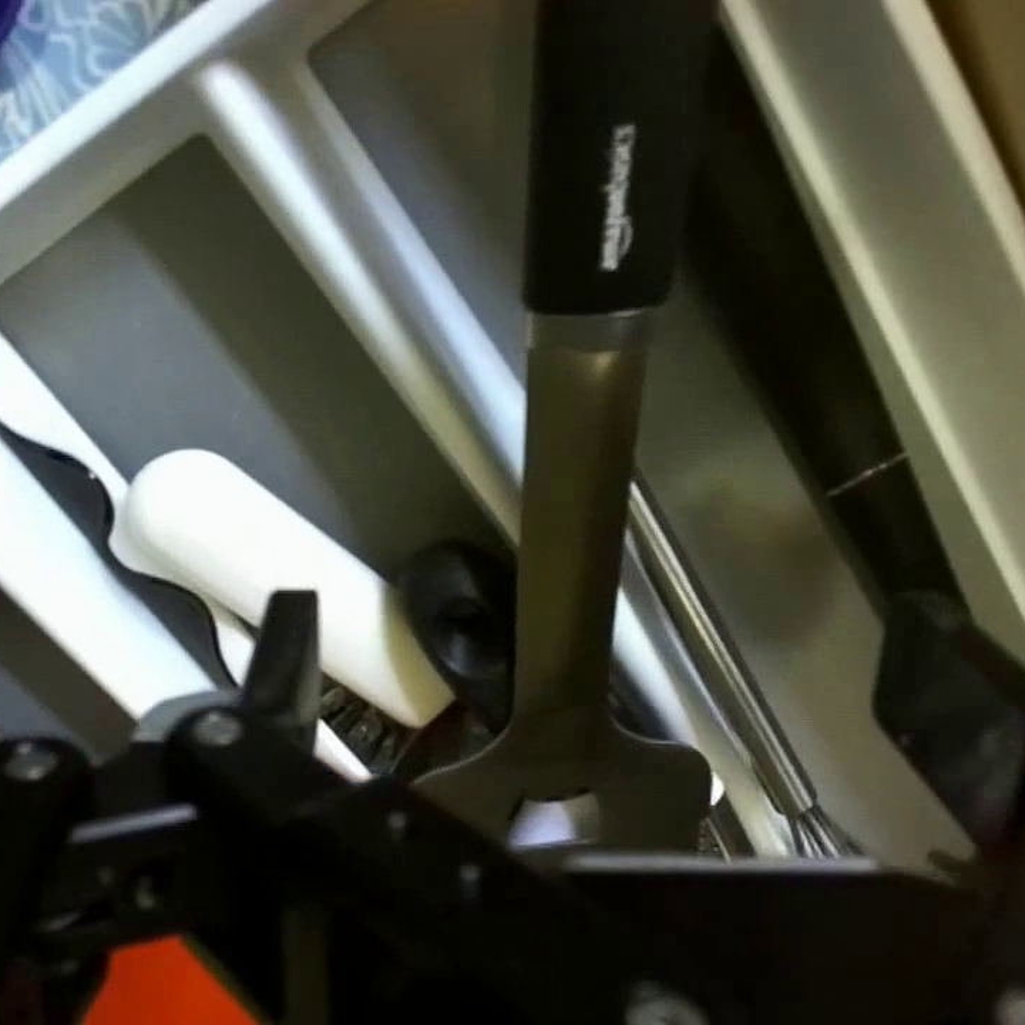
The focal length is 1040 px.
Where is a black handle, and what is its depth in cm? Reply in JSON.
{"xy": [615, 44], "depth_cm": 14.5}
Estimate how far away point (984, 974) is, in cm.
7.3
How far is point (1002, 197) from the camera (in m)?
0.20
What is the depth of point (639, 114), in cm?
15.0
